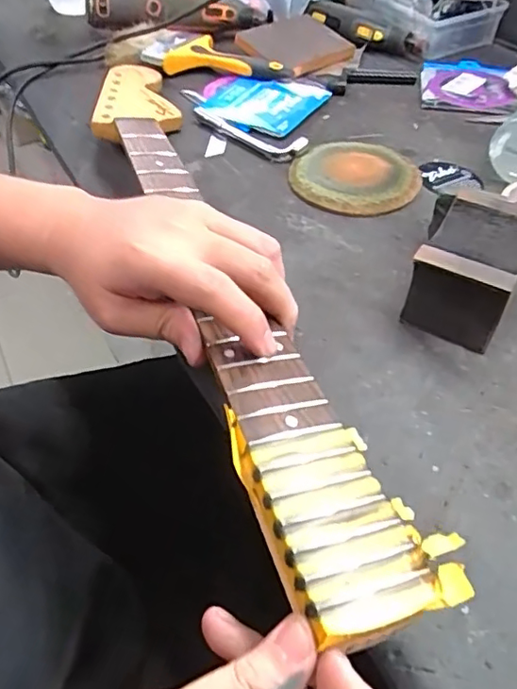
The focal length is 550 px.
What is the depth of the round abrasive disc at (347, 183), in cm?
51.4
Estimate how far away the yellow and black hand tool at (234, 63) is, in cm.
67.6
